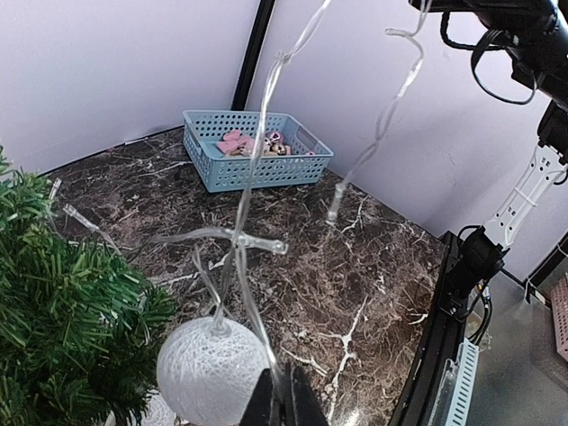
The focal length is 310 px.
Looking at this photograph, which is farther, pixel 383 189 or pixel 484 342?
pixel 383 189

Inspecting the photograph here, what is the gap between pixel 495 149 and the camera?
605 millimetres

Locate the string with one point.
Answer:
[263, 243]

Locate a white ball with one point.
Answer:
(211, 372)

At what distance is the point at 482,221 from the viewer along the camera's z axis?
0.69 m

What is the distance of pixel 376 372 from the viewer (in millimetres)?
380

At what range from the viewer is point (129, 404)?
14.4cm

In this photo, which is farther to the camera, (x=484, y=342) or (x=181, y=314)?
(x=484, y=342)

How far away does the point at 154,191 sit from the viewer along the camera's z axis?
533 mm

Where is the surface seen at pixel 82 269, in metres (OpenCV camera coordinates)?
(-0.092, 0.026, 0.119)

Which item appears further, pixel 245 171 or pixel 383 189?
pixel 383 189

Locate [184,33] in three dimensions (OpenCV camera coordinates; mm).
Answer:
(-231, -420, 613)

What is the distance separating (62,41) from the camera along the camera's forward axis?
0.39 m

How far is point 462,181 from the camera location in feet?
2.24

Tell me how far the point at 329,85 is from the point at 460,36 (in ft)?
1.22

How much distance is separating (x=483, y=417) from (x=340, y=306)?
0.31 meters

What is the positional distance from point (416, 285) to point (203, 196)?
0.44m

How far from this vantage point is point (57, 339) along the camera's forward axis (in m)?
0.10

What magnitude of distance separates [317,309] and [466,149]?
0.53m
